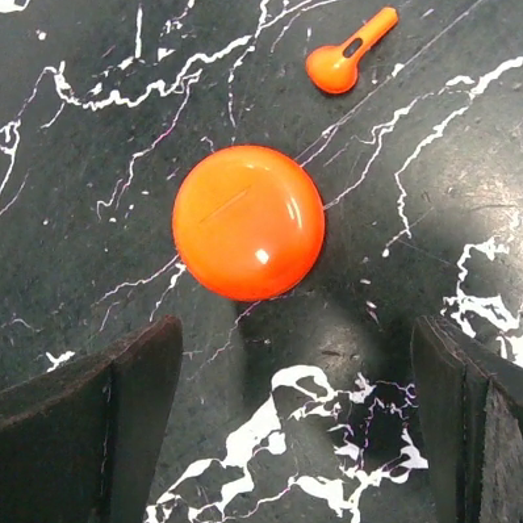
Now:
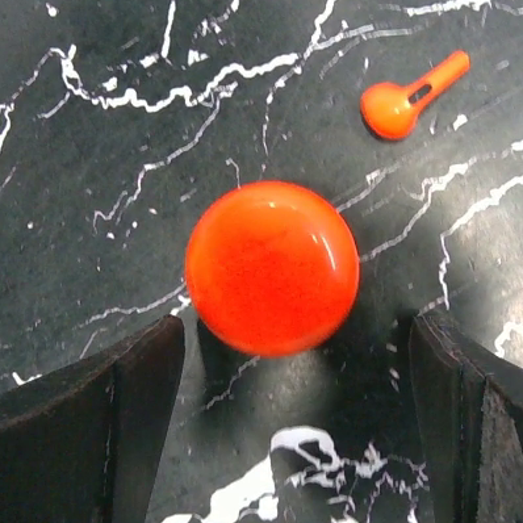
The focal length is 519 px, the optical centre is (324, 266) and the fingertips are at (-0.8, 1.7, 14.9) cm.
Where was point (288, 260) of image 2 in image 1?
[255, 212]
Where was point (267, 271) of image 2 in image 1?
[237, 224]
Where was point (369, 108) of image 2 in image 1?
[314, 69]
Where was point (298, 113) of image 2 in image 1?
[257, 86]
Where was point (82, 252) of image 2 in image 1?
[90, 238]
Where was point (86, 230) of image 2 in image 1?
[91, 218]
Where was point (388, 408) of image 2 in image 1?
[370, 337]
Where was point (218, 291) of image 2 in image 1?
[201, 246]
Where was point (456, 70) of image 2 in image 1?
[385, 22]
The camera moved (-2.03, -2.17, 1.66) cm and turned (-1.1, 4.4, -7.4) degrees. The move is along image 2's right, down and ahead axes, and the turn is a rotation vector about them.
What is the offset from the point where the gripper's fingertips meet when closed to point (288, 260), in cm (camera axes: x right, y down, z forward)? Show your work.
Same point in image 1: (255, 212)
Lens distortion: small
With the camera's turn undone = (255, 212) rotated by (1.1, -4.4, 7.4) degrees = (222, 190)
Parallax in y = 190 − 260 = -70 px
Pixels from centre = 190 − 266 = -76 px
Depth = (focal length × move down − pixels from centre × move ahead) / parallax = (519 × (-2.17) − (-76) × 1.66) / (-70) = (-1126.23 − (-126.16)) / (-70) = -1000.07 / (-70) = 14.3 cm
Right of the camera = (x − centre x) × depth / focal length = (288 − 324) × 14.3 / 519 = -1.0 cm
Down from the camera = (y − centre y) × depth / focal length = (260 − 266) × 14.3 / 519 = -0.2 cm
From the fingertips = (right, down, depth) − fingertips = (-1.0, -0.2, 14.3) − (-0.8, 1.7, 14.9) = (-0.2, -1.9, -0.6) cm
Is that point where the fingertips would close? maybe
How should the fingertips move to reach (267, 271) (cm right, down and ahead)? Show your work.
Same point in image 1: (237, 224)
Lens distortion: small
With the camera's turn undone = (237, 224) rotated by (1.1, -4.4, 7.4) degrees = (202, 200)
Parallax in y = 200 − 271 = -71 px
Pixels from centre = 200 − 266 = -66 px
Depth = (focal length × move down − pixels from centre × move ahead) / parallax = (519 × (-2.17) − (-66) × 1.66) / (-71) = (-1126.23 − (-109.56)) / (-71) = -1016.67 / (-71) = 14.3 cm
Right of the camera = (x − centre x) × depth / focal length = (267 − 324) × 14.3 / 519 = -1.6 cm
Down from the camera = (y − centre y) × depth / focal length = (271 − 266) × 14.3 / 519 = 0.1 cm
From the fingertips = (right, down, depth) − fingertips = (-1.6, 0.1, 14.3) − (-0.8, 1.7, 14.9) = (-0.8, -1.6, -0.6) cm
Is that point where the fingertips would close? maybe
